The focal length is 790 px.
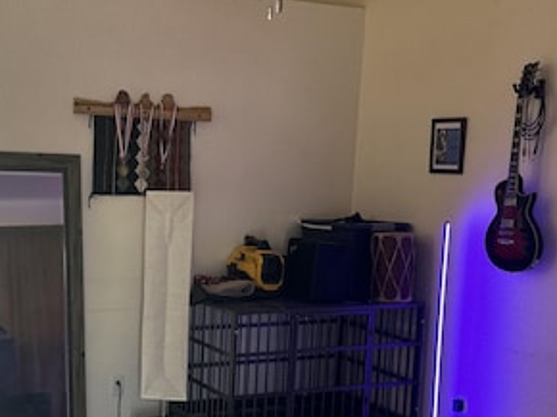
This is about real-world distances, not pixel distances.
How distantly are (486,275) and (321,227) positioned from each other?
0.92 m

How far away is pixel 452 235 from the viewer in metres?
4.26

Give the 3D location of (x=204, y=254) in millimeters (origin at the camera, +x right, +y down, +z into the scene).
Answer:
(-419, 261, 4466)

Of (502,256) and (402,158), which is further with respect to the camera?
(402,158)

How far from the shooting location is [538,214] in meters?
3.82

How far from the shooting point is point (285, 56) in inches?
185

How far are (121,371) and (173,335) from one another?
371mm

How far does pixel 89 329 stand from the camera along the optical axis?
4117 mm

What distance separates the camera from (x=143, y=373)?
420 cm

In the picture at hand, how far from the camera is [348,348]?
414cm

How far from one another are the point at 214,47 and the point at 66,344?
1820 millimetres

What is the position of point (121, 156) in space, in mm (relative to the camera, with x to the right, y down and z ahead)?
(-832, -276, 4185)

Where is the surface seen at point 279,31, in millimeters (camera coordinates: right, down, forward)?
(-8, -993, 4659)

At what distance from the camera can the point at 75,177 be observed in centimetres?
408

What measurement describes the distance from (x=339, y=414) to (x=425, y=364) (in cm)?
55

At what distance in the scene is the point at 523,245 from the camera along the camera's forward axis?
12.3 ft

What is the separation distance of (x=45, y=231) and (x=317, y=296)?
4.81 ft

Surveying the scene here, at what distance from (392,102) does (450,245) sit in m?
0.94

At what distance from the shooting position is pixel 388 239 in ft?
14.1

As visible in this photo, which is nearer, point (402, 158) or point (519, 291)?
point (519, 291)
